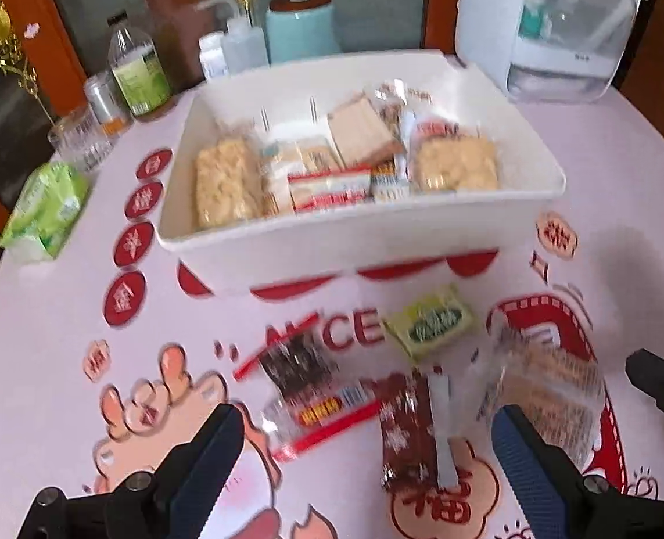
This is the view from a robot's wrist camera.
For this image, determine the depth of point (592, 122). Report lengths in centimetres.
42.6 centimetres.
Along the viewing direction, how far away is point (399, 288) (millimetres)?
293 millimetres.
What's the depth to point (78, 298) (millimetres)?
323 millimetres.
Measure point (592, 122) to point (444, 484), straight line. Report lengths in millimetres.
564 millimetres.
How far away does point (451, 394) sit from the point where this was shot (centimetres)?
24.0 centimetres.
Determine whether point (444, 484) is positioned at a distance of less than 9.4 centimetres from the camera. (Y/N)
N.
